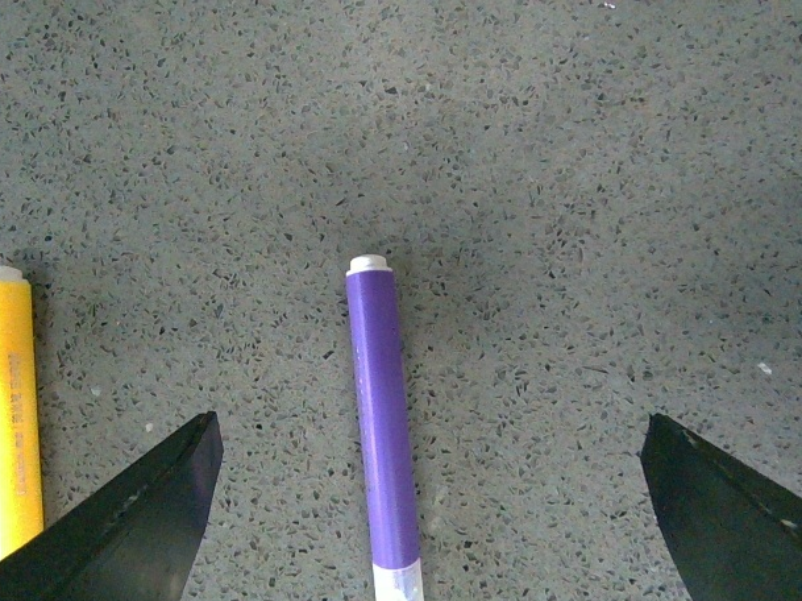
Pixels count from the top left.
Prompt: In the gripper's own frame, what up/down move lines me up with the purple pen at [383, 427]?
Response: Go 3.9 cm down.

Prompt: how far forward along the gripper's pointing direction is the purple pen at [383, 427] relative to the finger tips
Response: Close to 4.7 cm.

